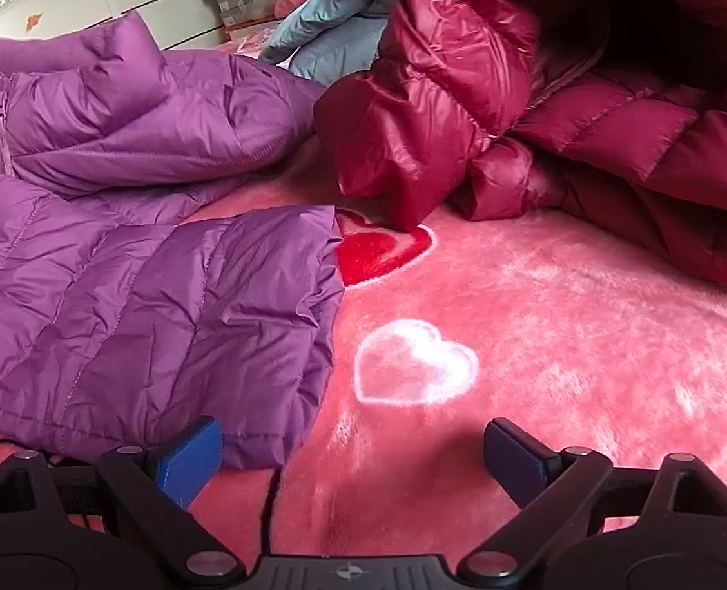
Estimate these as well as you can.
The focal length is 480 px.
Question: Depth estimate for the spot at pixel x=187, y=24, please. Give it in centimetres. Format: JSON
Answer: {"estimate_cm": 219}

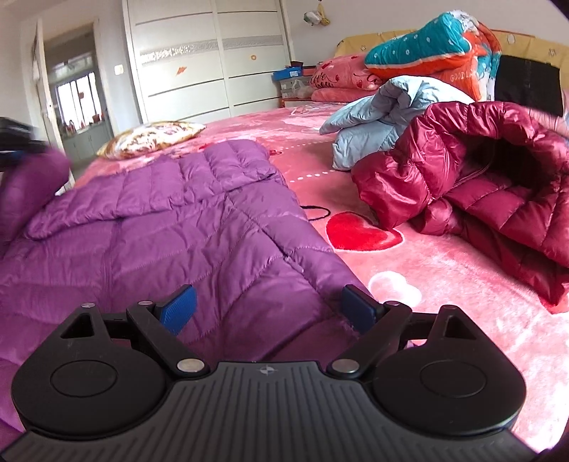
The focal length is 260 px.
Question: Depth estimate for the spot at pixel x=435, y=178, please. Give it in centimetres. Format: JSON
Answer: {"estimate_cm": 25}

